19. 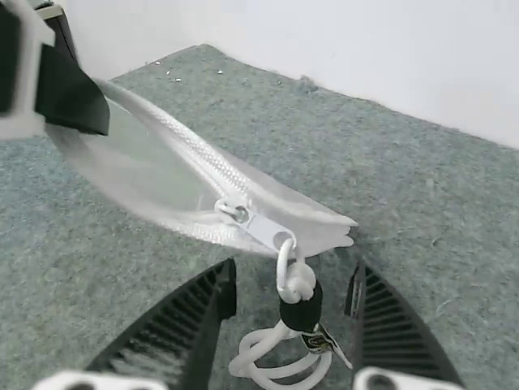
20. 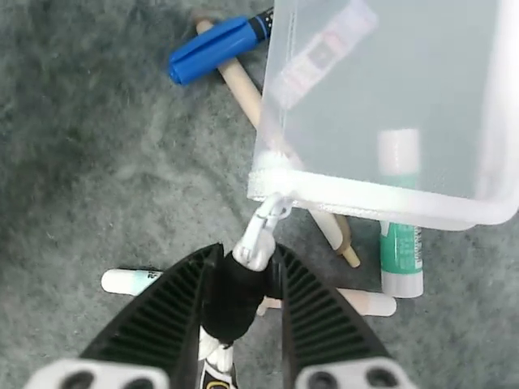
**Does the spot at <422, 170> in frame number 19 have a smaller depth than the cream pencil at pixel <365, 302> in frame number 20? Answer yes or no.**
No.

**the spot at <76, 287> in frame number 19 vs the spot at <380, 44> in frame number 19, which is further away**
The spot at <380, 44> in frame number 19.

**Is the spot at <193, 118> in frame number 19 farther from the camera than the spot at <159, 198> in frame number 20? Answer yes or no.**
Yes.

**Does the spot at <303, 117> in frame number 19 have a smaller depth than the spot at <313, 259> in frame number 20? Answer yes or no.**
No.

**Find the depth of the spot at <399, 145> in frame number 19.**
36.1 centimeters.

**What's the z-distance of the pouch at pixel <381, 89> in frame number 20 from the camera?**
18.4 centimeters.

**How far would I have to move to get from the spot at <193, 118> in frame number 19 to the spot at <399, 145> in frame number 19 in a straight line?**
23.7 centimeters.

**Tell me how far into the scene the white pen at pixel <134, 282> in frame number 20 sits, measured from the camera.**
17.5 centimeters.

